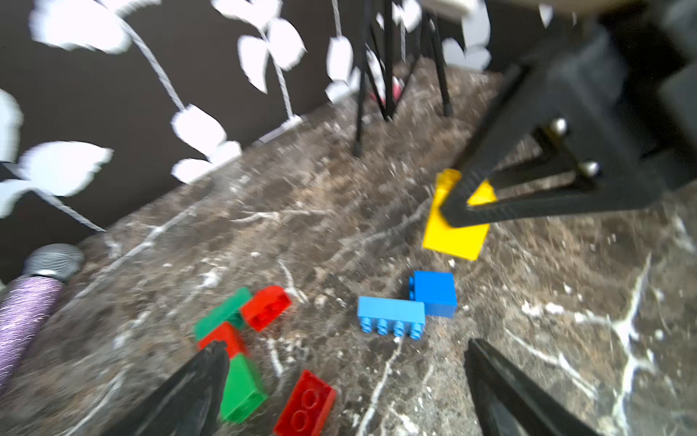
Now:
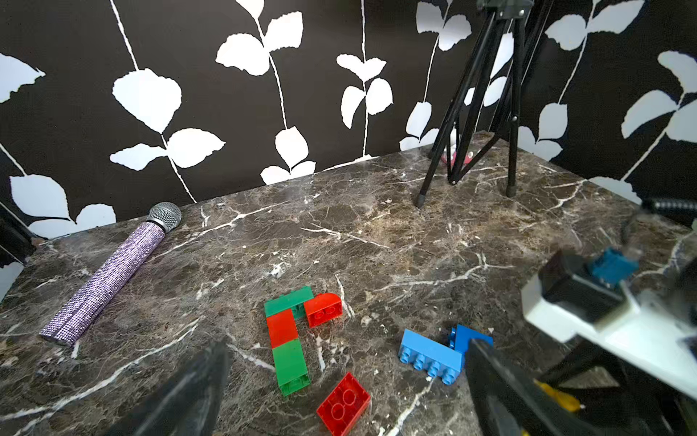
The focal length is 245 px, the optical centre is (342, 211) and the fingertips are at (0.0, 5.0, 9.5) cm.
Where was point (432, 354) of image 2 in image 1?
[393, 314]
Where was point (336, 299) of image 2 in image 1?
[279, 290]
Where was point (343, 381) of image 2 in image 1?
[301, 381]
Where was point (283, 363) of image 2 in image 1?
[228, 387]
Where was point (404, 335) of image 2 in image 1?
[360, 305]
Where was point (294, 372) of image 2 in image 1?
[240, 394]
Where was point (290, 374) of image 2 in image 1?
[237, 398]
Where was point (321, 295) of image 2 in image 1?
[261, 292]
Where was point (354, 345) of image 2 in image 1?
[312, 333]
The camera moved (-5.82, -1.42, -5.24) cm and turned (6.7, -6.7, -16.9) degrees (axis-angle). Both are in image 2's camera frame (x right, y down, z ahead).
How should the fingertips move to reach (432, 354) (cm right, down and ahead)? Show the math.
Same point in image 1: (393, 314)
Lens distortion: small
With the camera's turn undone = (393, 314) rotated by (-6.7, 6.7, 16.9) degrees = (388, 368)
Shift in x = 388 - 432 = -44 px
Pixels from centre = 388 - 342 = 46 px
Depth = (focal length * move right - pixels from centre * move ahead) / shift = (245 * (-5.82) - 46 * (-5.24)) / (-44) = (-1425.9 - (-241.04)) / (-44) = -1184.86 / (-44) = 26.9 cm
Right of the camera ≈ 10.0 cm
Down from the camera ≈ 14.7 cm
Offset = (right, down, depth) - fingertips = (10.0, 14.7, 26.9) - (0.0, 5.0, 9.5) = (10.0, 9.7, 17.4) cm
Between the fingers? no
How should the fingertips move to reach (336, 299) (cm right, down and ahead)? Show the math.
Same point in image 1: (279, 290)
Lens distortion: small
With the camera's turn undone = (279, 290) rotated by (-6.7, 6.7, 16.9) degrees = (282, 302)
Shift in x = 282 - 336 = -54 px
Pixels from centre = 282 - 342 = -60 px
Depth = (focal length * move right - pixels from centre * move ahead) / shift = (245 * (-5.82) - (-60) * (-5.24)) / (-54) = (-1425.9 - 314.4) / (-54) = -1740.3 / (-54) = 32.2 cm
Right of the camera ≈ -0.8 cm
Down from the camera ≈ 10.8 cm
Offset = (right, down, depth) - fingertips = (-0.8, 10.8, 32.2) - (0.0, 5.0, 9.5) = (-0.8, 5.8, 22.7) cm
Between the fingers? no
